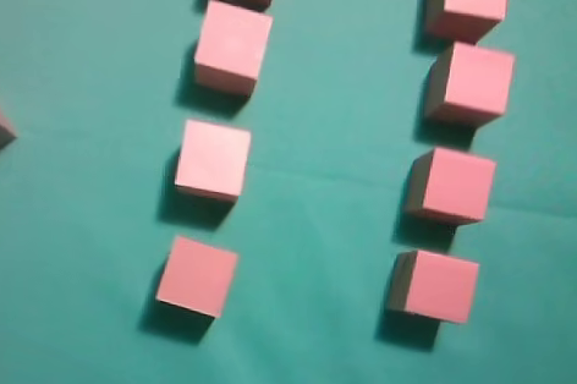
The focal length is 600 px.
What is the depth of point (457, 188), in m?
0.272
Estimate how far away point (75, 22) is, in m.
0.288
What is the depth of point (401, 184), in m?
0.298
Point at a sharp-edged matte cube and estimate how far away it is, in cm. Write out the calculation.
Location: (451, 182)
Opposite edges: (411, 178), (488, 195)
Size in the image = √((488 − 411)² + (195 − 178)²) = 79 px
Physical size ≈ 3.6 cm
Distance = focal length × physical size ÷ size in the image = 600 × 3.6 ÷ 79 = 27.3 cm
